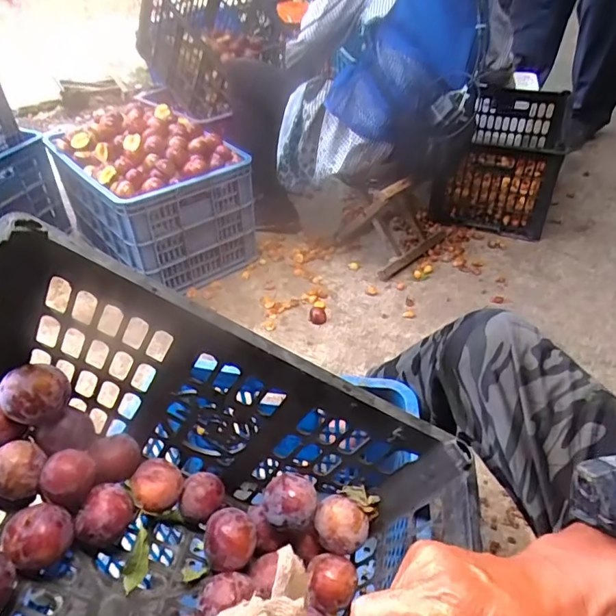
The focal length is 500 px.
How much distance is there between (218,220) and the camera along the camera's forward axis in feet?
4.312

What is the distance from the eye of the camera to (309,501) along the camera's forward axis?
1.777ft

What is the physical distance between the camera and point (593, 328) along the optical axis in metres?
1.244

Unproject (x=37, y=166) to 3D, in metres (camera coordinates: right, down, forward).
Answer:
(-0.772, -0.403, 1.416)

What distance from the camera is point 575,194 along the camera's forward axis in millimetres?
1834

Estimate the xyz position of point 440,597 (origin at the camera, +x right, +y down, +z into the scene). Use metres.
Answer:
(0.064, 0.140, 0.240)

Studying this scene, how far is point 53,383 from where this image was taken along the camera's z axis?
1.650 feet

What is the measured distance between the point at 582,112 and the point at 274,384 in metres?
2.246

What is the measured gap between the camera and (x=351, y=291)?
137.4 cm

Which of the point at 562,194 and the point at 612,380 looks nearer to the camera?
the point at 612,380

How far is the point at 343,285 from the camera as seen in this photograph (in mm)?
1391

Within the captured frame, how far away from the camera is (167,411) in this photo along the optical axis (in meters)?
0.539

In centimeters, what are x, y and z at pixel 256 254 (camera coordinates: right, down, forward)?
(-15.3, -15.7, 147.2)

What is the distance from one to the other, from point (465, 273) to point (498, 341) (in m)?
0.964

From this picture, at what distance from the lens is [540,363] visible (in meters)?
0.524

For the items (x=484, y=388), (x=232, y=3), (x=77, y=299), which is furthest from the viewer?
(x=232, y=3)

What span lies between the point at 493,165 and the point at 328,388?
1463mm

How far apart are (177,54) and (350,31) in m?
0.688

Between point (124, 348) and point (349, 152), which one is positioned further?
point (349, 152)

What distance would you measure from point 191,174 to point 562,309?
1.026 meters

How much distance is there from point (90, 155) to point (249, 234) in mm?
454

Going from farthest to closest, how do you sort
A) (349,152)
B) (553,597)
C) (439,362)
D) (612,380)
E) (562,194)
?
(562,194)
(349,152)
(612,380)
(439,362)
(553,597)

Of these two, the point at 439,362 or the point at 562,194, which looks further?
the point at 562,194
